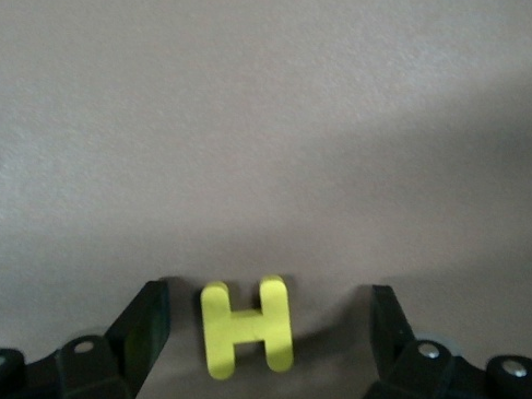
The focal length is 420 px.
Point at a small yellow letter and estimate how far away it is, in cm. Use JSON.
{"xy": [229, 328], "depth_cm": 14.2}
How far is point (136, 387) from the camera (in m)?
0.121
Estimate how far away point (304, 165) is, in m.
0.154
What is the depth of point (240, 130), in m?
0.153
